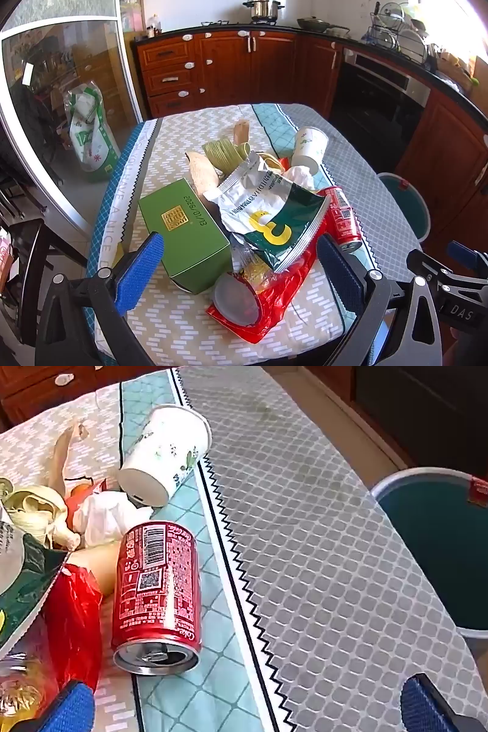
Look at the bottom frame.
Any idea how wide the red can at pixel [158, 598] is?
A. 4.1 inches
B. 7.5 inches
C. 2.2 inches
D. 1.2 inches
C
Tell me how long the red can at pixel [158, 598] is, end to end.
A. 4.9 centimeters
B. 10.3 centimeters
B
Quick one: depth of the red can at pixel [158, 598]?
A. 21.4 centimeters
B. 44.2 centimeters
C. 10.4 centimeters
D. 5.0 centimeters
A
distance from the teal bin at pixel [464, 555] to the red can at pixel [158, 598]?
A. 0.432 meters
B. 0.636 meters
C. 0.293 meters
A
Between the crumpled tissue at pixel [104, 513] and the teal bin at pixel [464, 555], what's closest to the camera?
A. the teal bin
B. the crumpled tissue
B
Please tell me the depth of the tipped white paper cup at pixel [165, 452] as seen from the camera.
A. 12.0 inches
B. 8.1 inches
A
